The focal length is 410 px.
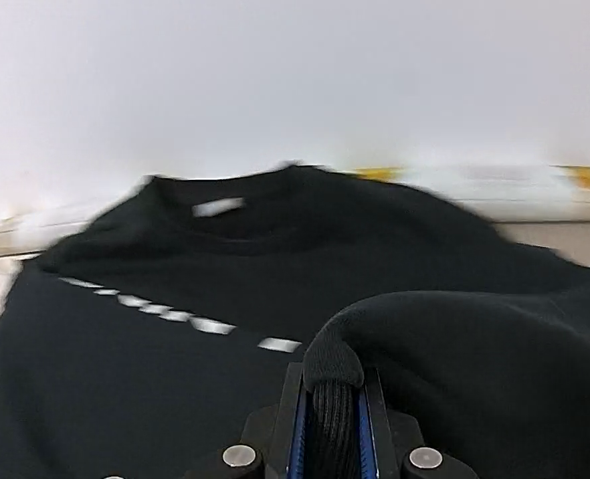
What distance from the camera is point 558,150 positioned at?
17.18 inches

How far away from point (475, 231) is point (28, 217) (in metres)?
0.561

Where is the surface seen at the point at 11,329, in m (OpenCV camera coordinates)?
(-0.298, 0.087, 0.345)

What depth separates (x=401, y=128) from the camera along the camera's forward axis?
444 mm

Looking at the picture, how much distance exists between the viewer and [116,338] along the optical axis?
333 mm

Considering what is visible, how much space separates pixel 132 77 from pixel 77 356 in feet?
0.984

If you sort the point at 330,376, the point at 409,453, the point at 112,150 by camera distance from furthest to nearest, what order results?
1. the point at 112,150
2. the point at 330,376
3. the point at 409,453

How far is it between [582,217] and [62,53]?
64.9 cm

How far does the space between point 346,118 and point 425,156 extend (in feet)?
0.345

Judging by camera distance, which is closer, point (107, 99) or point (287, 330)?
point (287, 330)

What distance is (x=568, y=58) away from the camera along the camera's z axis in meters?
0.373

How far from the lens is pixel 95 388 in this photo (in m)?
0.294

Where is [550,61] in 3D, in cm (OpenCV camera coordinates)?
(29.2, -21.5, 37.9)

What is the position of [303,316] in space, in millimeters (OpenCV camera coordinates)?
(6, 62, 326)

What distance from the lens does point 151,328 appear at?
338 millimetres

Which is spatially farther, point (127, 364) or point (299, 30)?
point (299, 30)

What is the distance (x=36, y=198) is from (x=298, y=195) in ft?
1.294

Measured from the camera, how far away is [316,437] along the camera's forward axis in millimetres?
92

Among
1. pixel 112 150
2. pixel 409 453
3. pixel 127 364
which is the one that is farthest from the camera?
pixel 112 150

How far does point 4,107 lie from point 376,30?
0.475m

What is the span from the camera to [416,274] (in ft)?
1.125

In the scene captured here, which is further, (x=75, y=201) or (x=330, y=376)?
(x=75, y=201)

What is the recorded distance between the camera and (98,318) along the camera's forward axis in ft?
1.152
